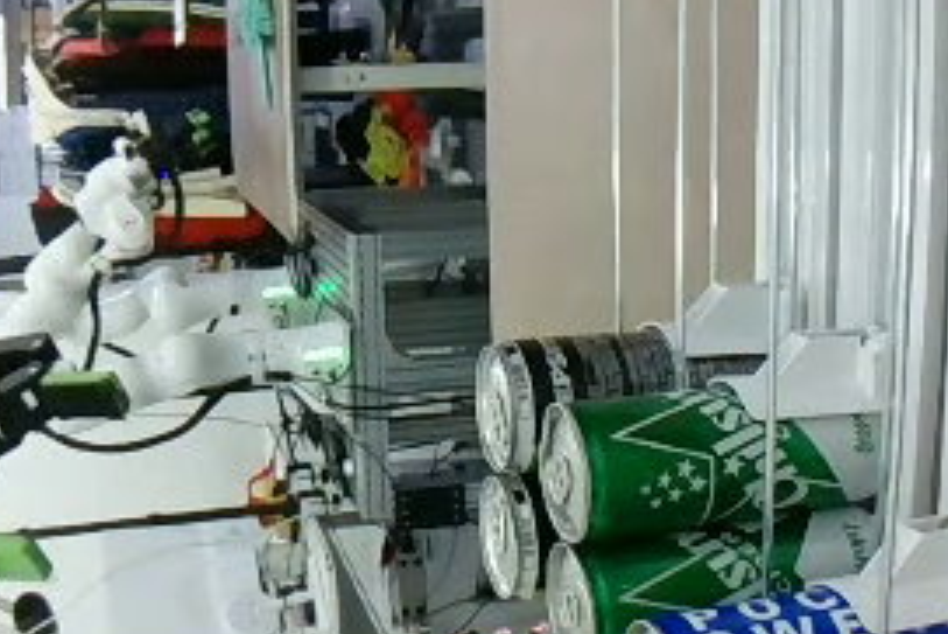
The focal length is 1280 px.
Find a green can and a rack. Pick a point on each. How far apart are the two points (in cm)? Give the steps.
Green can: at (631, 464), depth ~ 45.5 cm
Rack: at (883, 106), depth ~ 47.8 cm
Difference across the image ~ 17.1 cm
Depth difference = 47.8 - 45.5 = 2.3 cm
Straight-line distance = sqrt(difference across the image**2 + depth difference**2) = sqrt(17.1**2 + 2.3**2) = 17.3 cm
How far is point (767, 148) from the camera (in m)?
0.565
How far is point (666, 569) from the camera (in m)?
0.469
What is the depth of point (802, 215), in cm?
54.6
